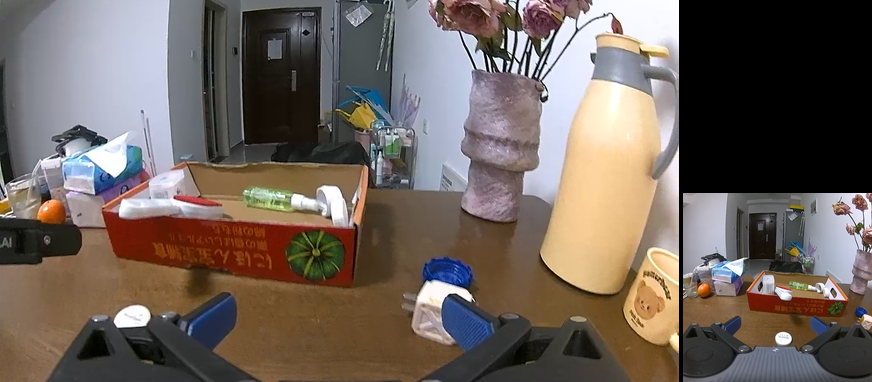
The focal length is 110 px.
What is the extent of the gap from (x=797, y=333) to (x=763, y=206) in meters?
4.811

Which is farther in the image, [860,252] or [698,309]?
[860,252]

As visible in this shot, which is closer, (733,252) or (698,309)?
(698,309)

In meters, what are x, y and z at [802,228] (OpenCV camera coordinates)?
(0.664, -1.590, 2.551)

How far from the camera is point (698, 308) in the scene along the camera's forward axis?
1.077ft

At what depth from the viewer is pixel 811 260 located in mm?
1858

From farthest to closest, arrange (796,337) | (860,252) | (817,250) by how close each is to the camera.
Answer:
(817,250) > (860,252) > (796,337)

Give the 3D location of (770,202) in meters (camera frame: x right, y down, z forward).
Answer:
(-0.249, -3.389, 3.346)

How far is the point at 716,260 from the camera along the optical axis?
434mm

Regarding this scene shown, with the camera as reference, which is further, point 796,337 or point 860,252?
point 860,252

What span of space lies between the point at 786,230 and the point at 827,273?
6.027 ft

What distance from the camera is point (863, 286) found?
0.454 meters

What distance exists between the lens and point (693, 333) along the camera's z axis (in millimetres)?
69

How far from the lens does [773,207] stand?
11.752 feet

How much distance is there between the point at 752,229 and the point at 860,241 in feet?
13.956

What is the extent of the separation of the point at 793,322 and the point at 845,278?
3.207 feet

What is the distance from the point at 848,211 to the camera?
25.8 cm

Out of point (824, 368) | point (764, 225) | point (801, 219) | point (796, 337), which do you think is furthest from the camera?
point (764, 225)

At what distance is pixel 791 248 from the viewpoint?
2585mm

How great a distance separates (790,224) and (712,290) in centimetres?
273.3

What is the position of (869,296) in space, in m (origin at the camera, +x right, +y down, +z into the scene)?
(0.531, 0.048, 0.458)

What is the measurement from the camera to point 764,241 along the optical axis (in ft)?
13.901

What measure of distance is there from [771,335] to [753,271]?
3016 millimetres
